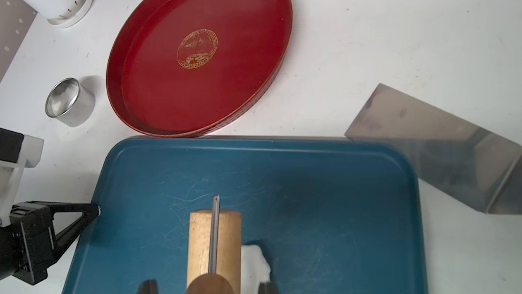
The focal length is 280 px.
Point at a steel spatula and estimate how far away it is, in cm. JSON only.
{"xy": [477, 160], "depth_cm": 25.8}
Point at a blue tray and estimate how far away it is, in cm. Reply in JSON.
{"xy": [348, 237], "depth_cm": 26.7}
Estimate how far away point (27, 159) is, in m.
0.29
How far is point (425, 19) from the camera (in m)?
0.33
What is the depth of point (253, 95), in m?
0.34
